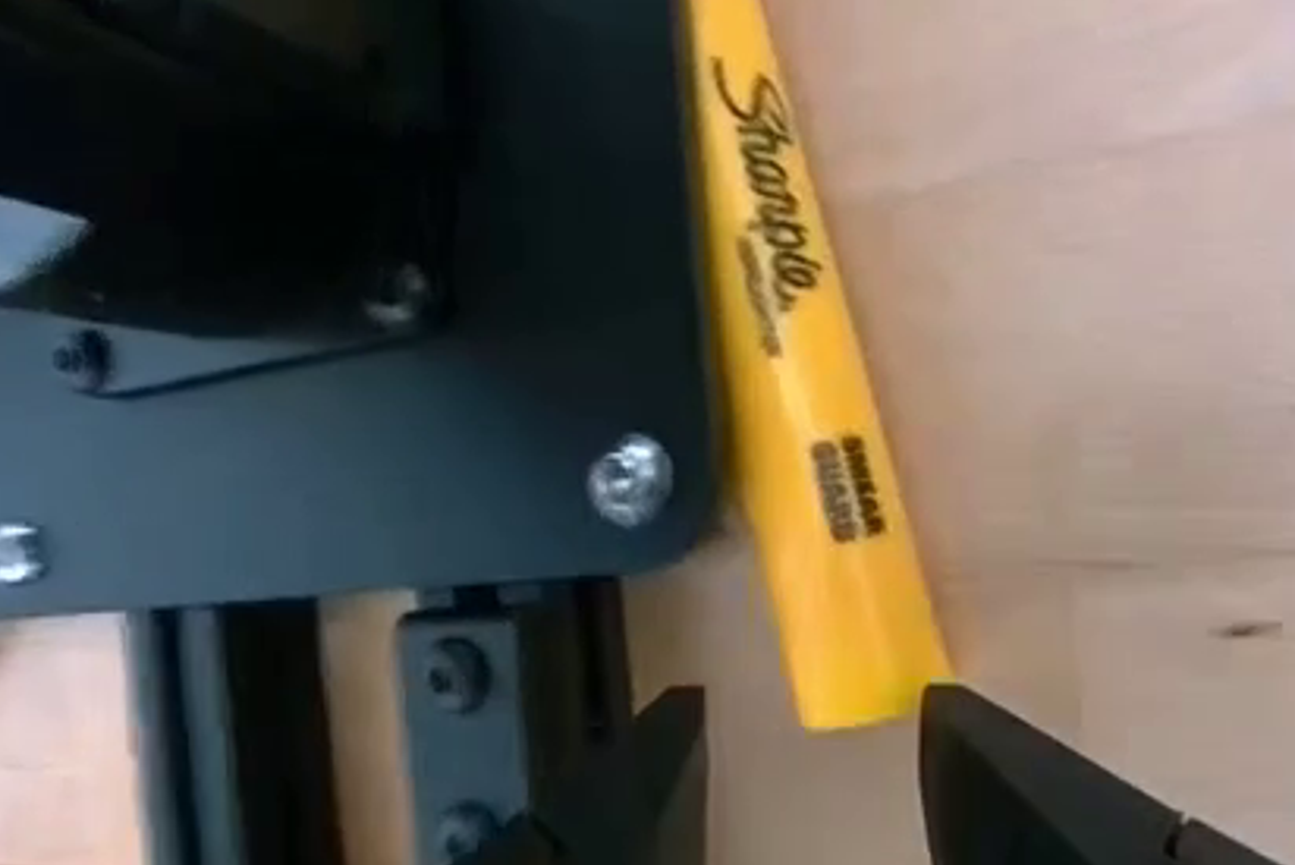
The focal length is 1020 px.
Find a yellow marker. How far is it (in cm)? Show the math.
Location: (809, 382)
Edges: (720, 366), (854, 330)
Apparent span = sqrt((854 - 720)^2 + (366 - 330)^2) = 139 px
Actual span: about 1.8 cm
Depth = focal length * actual span / apparent span = 1020 * 1.8 / 139 = 13.2 cm
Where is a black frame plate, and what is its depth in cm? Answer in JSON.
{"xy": [366, 463], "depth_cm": 12.9}
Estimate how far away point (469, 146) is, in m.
0.122
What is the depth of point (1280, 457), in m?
0.118
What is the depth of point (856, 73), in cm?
13.4
